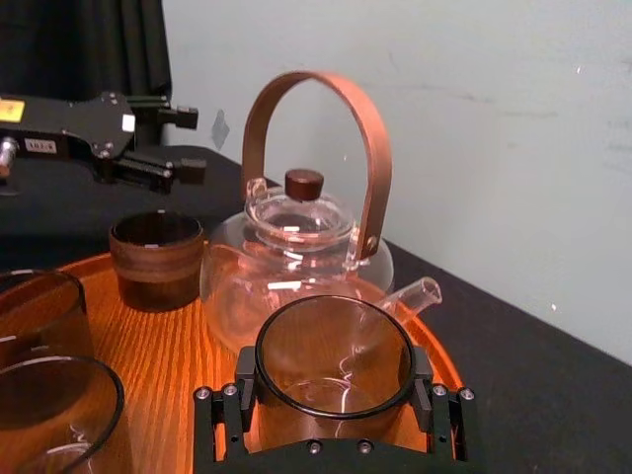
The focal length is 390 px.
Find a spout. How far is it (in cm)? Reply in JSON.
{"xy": [422, 293], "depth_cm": 22.0}
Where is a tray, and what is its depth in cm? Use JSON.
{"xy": [163, 355], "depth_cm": 26.9}
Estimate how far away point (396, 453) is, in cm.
12.0
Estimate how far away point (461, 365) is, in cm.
29.3
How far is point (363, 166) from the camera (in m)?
0.504
